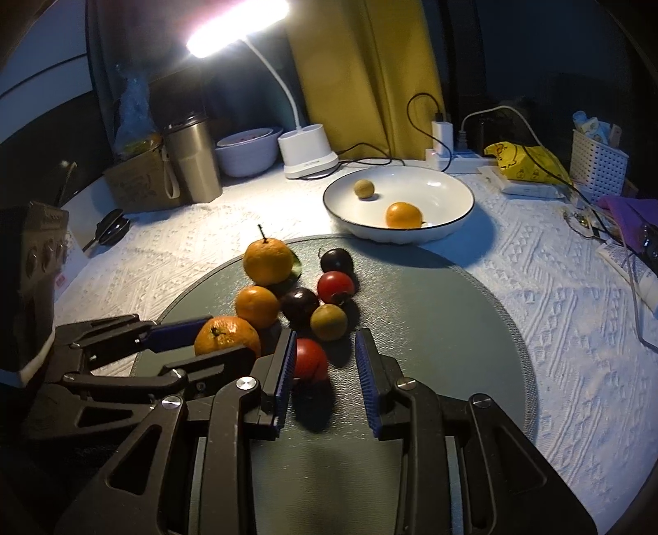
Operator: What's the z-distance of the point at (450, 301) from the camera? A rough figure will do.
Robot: About 0.18 m from the camera.
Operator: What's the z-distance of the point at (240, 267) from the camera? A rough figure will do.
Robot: About 0.26 m from the camera.
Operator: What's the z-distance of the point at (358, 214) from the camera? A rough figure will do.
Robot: About 0.30 m from the camera.
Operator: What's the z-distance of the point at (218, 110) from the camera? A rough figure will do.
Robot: About 0.48 m from the camera.
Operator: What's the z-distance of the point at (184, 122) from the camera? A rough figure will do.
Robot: About 0.32 m from the camera.
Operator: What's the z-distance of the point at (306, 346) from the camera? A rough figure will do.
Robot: About 0.15 m from the camera.
